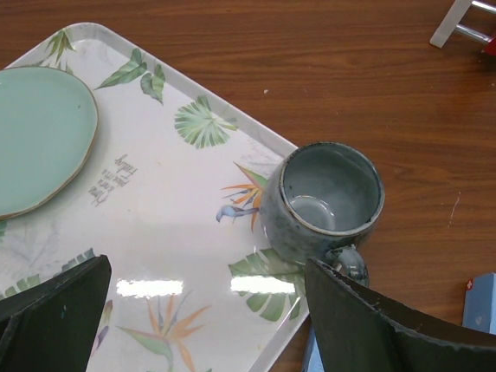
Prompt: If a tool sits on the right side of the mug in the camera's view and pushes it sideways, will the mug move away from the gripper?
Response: No

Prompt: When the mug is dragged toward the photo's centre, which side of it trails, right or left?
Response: Right

